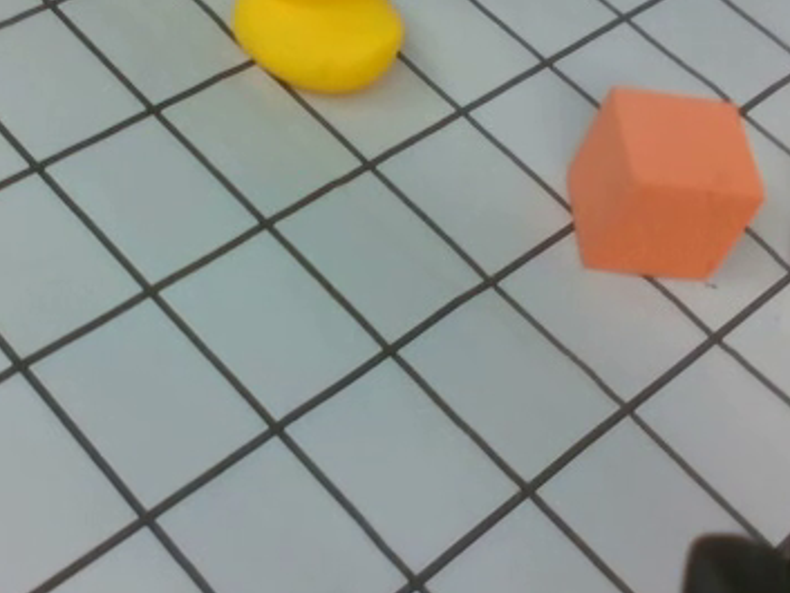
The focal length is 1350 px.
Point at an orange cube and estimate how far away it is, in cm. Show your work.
Position in the image: (663, 180)
Edge pixels: (568, 174), (762, 195)
Span in pixels = sqrt((762 - 568)^2 + (195 - 174)^2) = 195 px
Real span: about 5.4 cm
Depth = focal length * real span / span in pixels = 1350 * 5.4 / 195 = 37.4 cm
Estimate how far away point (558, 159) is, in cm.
40.7
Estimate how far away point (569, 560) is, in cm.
32.4
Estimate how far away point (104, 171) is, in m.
0.369
